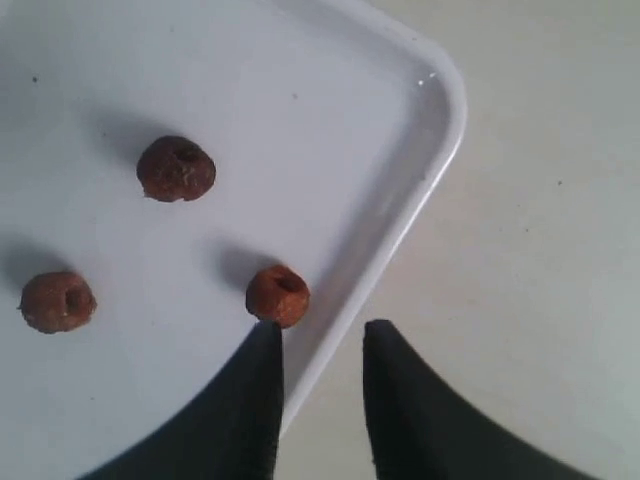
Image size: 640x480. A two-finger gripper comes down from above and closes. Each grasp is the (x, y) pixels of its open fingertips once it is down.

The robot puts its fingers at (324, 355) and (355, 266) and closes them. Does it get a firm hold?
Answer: No

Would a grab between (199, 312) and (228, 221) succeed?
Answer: No

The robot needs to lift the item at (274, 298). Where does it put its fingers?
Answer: [[264, 333], [297, 245]]

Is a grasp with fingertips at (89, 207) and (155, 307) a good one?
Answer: No

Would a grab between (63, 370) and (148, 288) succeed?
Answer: No

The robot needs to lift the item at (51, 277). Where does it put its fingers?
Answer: [[30, 248], [104, 340]]

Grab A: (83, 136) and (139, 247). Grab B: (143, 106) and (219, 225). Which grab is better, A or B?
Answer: B

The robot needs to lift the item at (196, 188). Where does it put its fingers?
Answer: [[159, 108], [207, 224]]

